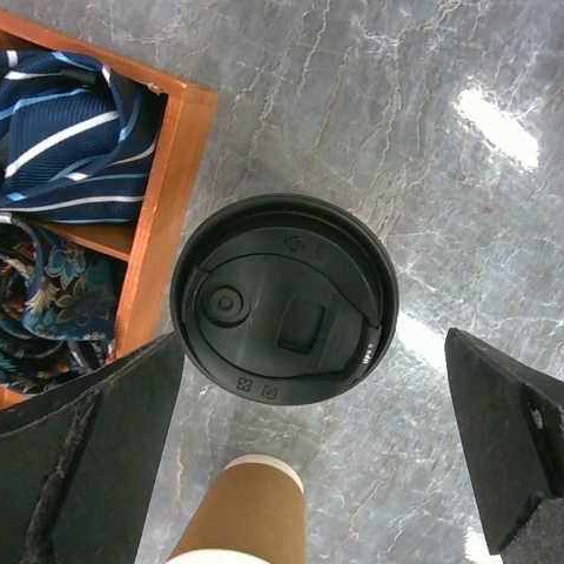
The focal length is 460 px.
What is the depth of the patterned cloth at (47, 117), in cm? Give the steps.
Physical size ≈ 7.1 cm
Opposite edges: (37, 218), (54, 52)
Size in the image = √((54 - 37)² + (218 - 52)²) = 167 px
Depth = focal length × physical size / size in the image = 460 × 7.1 / 167 = 19.6 cm
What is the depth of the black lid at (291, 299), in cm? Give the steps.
Physical size ≈ 8.6 cm
Opposite edges: (170, 299), (396, 299)
Size in the image = 396 - 170 = 226 px
Depth = focal length × physical size / size in the image = 460 × 8.6 / 226 = 17.5 cm
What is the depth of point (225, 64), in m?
0.24
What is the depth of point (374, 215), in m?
0.26
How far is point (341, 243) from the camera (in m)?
0.16
